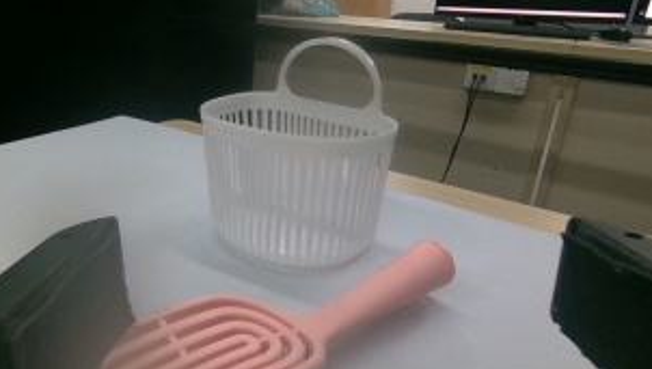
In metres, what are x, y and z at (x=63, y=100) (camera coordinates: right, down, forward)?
(-0.810, -0.261, 1.403)

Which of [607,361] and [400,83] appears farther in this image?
[400,83]

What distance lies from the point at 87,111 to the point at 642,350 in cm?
165.3

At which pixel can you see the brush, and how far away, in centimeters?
[238,361], 18.8 centimeters

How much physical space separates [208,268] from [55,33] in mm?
1349

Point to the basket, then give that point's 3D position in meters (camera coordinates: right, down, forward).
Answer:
[299, 182], at (-0.017, -0.001, 0.284)

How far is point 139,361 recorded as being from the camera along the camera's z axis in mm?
180

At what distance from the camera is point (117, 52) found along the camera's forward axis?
154.9 cm

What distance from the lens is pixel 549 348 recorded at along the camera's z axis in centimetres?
25.8

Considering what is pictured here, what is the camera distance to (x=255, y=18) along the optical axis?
1.341 m

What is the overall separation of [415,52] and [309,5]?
26.51 inches

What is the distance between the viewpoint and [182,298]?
274 mm

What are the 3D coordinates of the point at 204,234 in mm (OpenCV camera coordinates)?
(-92, 38, 349)

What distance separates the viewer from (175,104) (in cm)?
153.1

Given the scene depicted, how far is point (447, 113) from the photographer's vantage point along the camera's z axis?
148.7cm

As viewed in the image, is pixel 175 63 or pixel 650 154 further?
pixel 175 63

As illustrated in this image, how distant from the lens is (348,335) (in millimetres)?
256

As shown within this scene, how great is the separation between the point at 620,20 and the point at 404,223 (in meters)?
1.503

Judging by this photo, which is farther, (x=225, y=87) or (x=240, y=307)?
(x=225, y=87)
